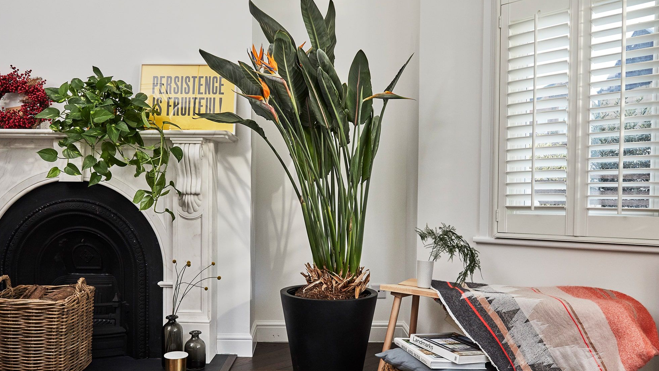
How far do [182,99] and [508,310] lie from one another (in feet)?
6.46

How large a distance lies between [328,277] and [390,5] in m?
1.90

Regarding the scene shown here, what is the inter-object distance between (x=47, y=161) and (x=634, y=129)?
2815mm

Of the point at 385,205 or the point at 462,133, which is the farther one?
the point at 385,205

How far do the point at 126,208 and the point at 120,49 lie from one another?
94 cm

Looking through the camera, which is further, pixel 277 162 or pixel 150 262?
pixel 277 162

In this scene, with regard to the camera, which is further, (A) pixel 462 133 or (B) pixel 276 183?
(B) pixel 276 183

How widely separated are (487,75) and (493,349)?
4.43 ft

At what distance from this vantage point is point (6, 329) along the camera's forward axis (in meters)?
1.84

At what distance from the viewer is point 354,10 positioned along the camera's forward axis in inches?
109

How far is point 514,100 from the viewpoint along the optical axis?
2.04 metres

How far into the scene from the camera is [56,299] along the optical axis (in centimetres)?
193

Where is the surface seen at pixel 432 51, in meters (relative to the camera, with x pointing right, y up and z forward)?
(0.58, 0.76, 2.34)

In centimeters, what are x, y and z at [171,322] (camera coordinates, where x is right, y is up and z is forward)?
(-80, -70, 210)

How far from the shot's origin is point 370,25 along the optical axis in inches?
109

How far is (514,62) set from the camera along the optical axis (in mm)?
2056

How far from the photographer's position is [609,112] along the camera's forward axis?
5.79 ft

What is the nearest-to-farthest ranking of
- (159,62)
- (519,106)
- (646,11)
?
(646,11), (519,106), (159,62)

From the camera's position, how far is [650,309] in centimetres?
164

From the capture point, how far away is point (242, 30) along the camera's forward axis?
94.9 inches

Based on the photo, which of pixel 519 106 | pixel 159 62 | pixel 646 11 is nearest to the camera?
pixel 646 11

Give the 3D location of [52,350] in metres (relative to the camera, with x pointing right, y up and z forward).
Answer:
(-1.23, -0.73, 1.84)

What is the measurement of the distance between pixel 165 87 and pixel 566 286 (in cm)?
227
